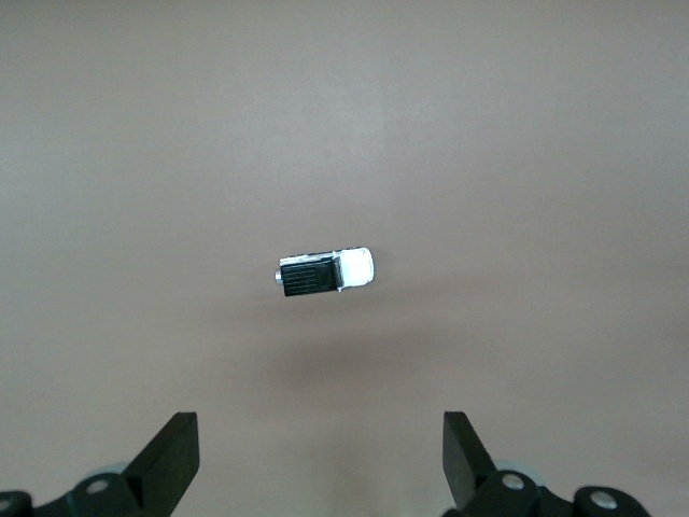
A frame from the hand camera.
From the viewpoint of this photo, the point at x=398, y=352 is 61cm away.
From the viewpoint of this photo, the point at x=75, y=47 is 54cm away.
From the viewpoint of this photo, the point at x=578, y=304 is 59cm away.
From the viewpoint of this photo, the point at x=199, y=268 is 59cm away.
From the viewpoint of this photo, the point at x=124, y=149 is 57cm away.
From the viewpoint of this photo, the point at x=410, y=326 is 60cm away.
